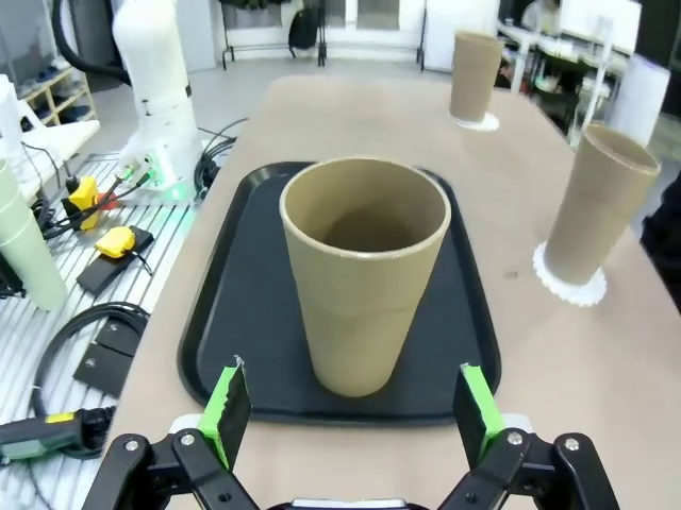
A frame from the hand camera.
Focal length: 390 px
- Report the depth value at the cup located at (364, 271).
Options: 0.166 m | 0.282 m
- 0.166 m
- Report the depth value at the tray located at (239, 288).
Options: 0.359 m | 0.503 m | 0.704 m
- 0.359 m
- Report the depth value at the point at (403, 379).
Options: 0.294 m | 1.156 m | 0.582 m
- 0.294 m
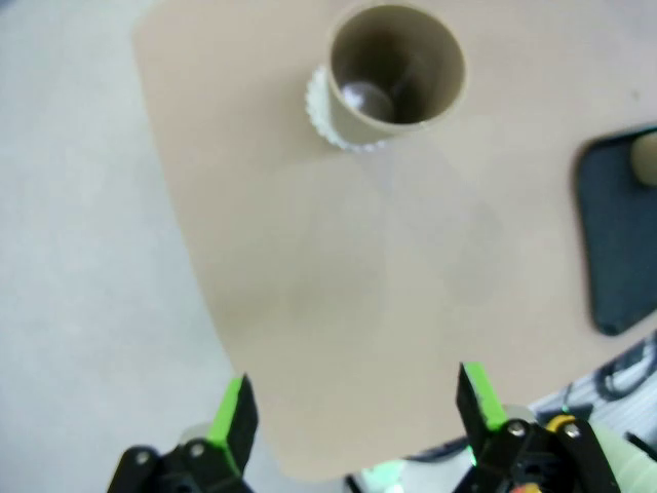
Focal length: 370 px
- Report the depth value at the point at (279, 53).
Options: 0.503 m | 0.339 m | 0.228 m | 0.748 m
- 0.339 m
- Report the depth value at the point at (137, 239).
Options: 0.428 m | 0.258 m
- 0.428 m
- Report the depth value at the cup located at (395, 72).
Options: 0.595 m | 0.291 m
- 0.291 m
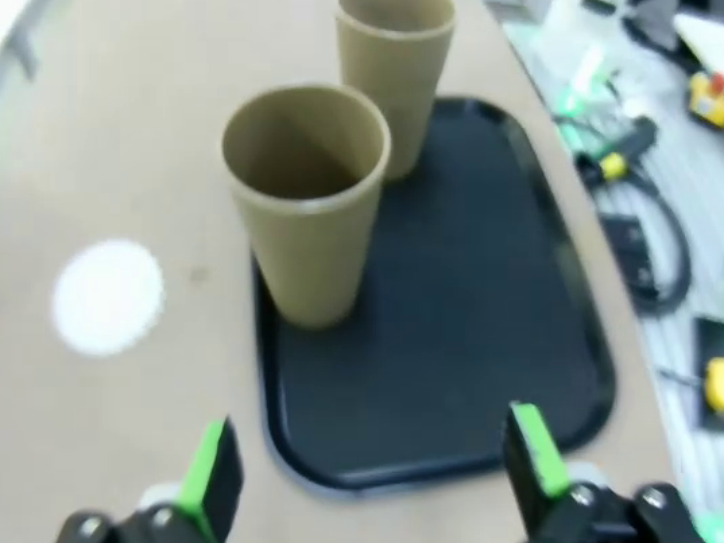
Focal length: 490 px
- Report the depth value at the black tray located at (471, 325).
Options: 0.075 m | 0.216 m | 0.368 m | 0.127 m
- 0.368 m
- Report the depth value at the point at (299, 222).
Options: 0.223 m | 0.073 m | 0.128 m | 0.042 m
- 0.223 m
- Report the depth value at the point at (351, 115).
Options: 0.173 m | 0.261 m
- 0.261 m
